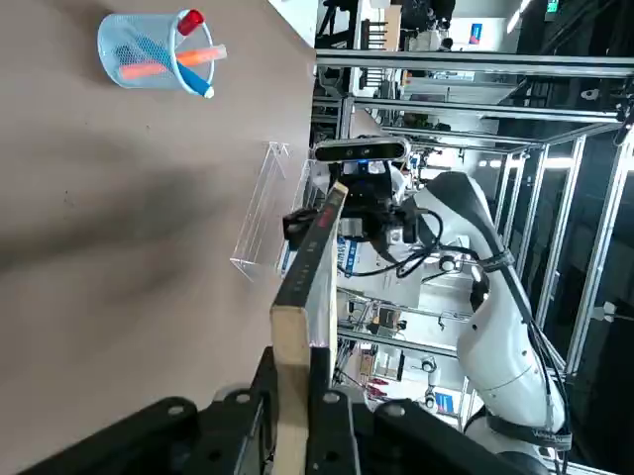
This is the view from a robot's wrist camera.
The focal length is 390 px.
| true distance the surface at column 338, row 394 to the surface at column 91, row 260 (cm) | 45.5 |
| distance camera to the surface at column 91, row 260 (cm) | 46.6 |
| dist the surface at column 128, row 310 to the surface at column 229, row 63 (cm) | 46.8 |
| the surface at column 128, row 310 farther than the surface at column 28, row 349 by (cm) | 14.0 |
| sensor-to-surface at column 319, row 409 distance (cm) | 10.3 |
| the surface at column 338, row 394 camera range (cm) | 11.0 |
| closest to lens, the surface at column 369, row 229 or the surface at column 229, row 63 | surface at column 369, row 229 |
